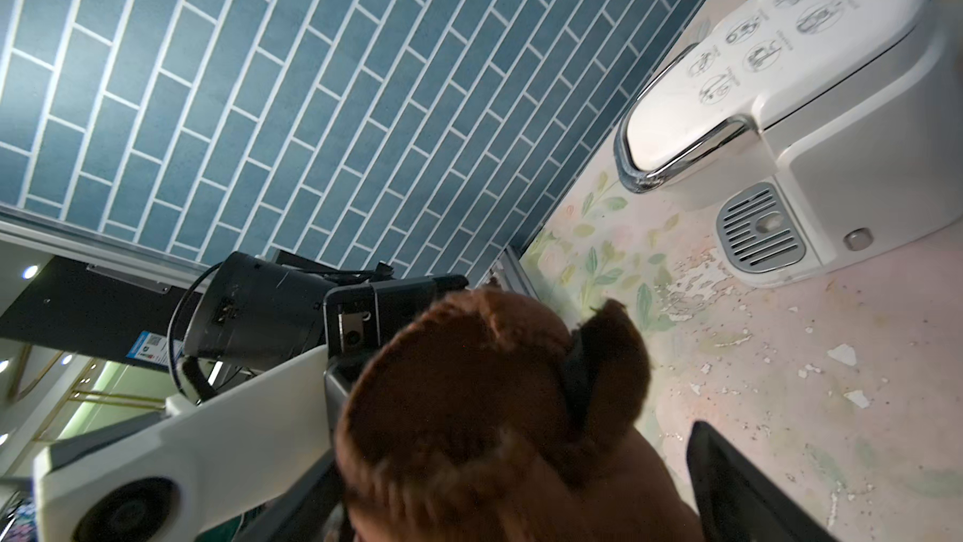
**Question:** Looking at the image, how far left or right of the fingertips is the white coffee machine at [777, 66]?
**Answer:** right by 16.2 cm

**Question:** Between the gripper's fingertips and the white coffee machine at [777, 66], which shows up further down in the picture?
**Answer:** the gripper's fingertips

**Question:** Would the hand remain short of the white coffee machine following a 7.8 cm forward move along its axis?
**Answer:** yes

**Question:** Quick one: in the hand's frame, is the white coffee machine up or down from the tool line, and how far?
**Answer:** up by 7.4 cm

